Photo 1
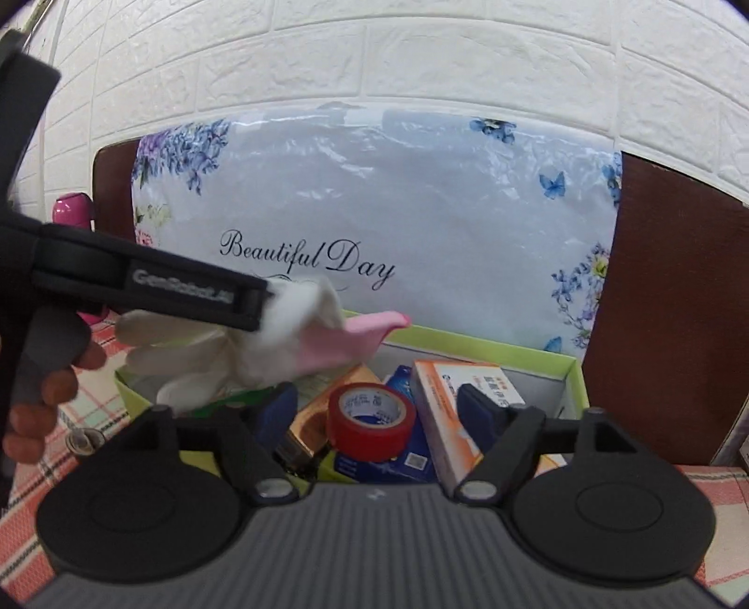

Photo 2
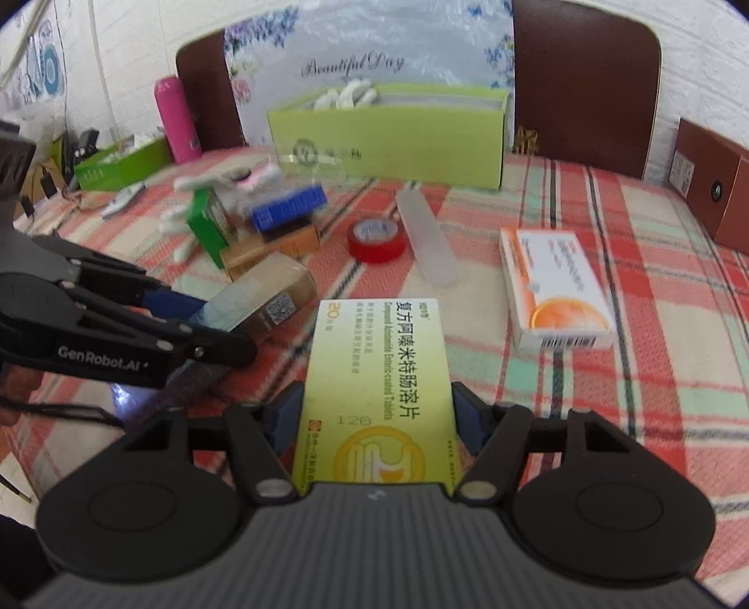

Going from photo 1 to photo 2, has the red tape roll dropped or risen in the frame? Risen
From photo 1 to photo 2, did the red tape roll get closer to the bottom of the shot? No
